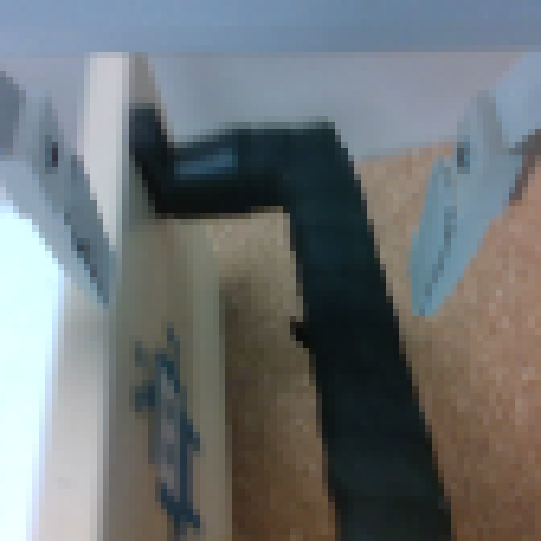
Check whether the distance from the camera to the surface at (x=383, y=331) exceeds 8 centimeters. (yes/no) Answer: Yes.
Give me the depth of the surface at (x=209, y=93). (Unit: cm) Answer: Its depth is about 45.0 centimeters.
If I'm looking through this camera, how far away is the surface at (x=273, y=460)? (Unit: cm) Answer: Maybe 34.0 centimeters.
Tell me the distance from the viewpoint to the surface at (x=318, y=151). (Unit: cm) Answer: Roughly 23.8 centimeters.
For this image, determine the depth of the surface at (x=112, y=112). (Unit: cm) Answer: Roughly 24.2 centimeters.
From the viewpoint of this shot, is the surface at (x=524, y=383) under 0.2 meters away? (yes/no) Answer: No.
